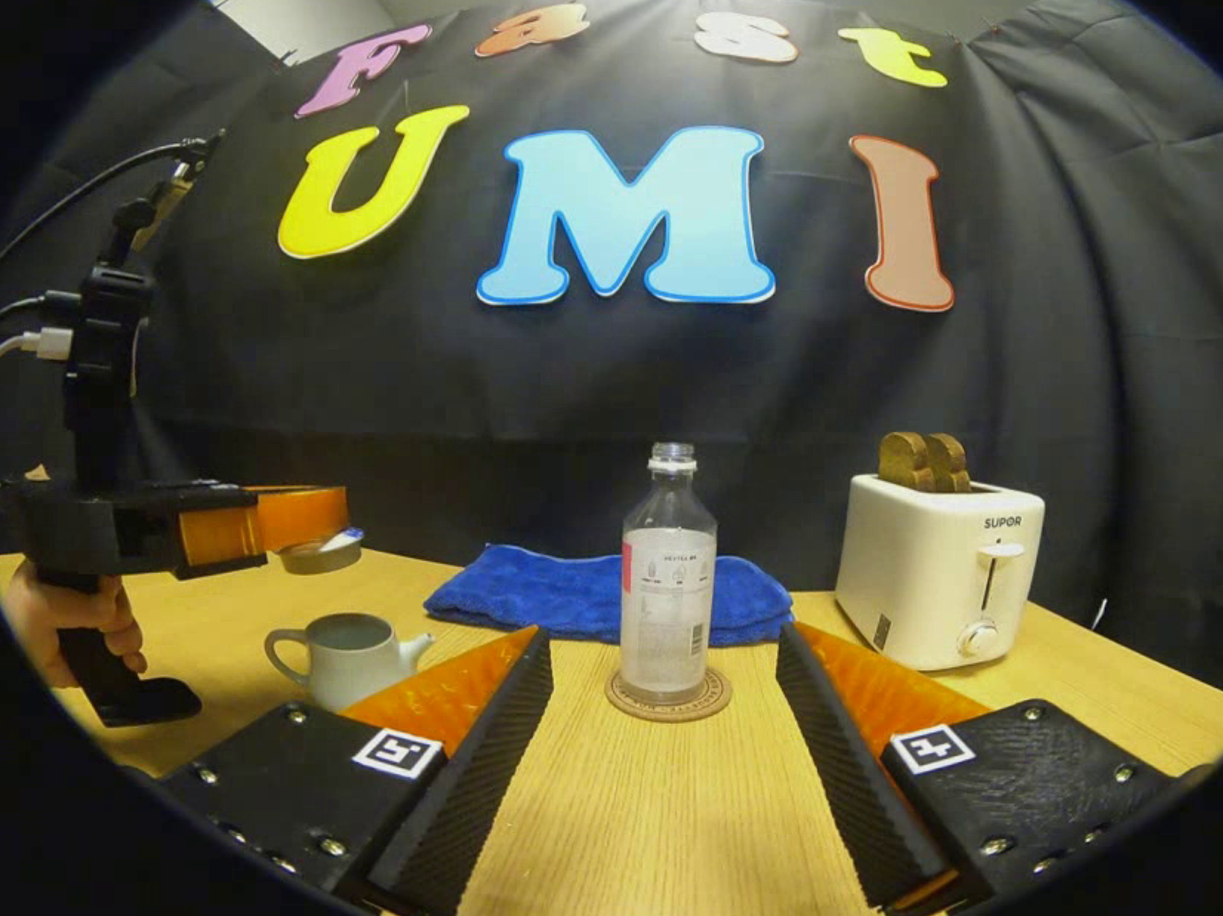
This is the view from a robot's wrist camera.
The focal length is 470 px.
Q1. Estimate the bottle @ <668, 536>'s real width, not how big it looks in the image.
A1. roughly 5.4 cm

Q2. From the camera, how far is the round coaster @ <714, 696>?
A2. roughly 28.8 cm

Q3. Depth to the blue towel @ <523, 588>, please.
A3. roughly 42.8 cm

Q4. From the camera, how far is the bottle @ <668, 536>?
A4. roughly 26.5 cm

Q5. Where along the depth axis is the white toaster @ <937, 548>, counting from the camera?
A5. roughly 28.0 cm

